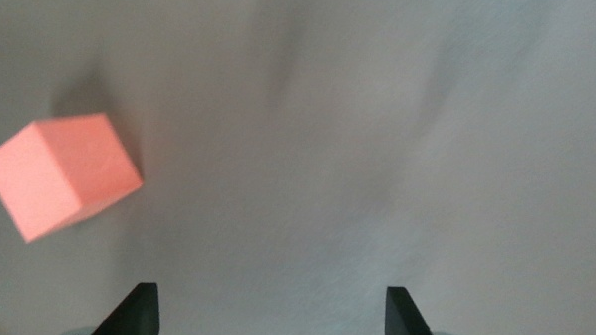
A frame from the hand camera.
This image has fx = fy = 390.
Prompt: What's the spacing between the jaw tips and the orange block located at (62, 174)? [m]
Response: 0.167 metres

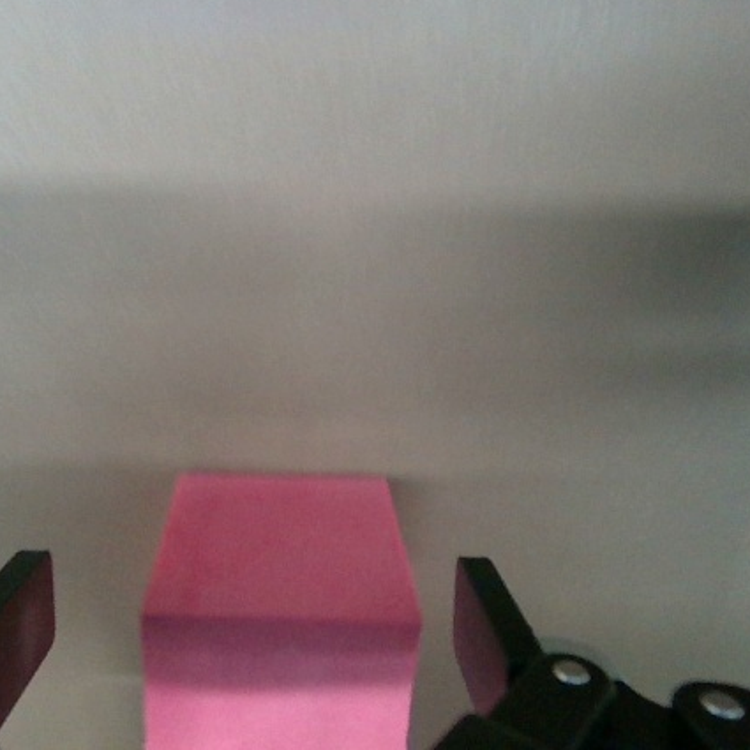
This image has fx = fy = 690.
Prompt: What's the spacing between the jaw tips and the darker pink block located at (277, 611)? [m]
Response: 0.023 metres

